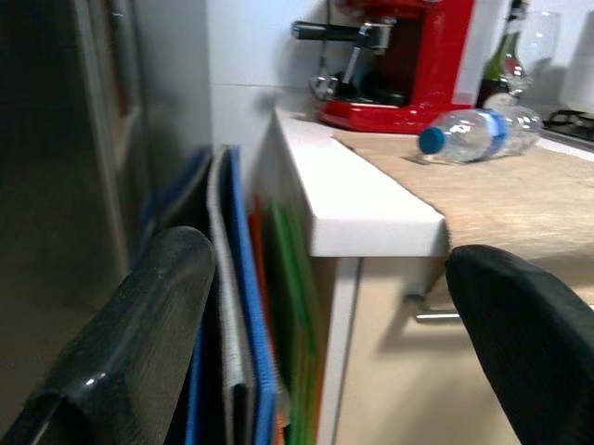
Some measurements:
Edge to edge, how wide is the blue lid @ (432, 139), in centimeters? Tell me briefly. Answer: The blue lid @ (432, 139) has a width of 2.7 centimeters.
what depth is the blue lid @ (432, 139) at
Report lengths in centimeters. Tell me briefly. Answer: In this image, the depth of the blue lid @ (432, 139) is roughly 40.8 centimeters.
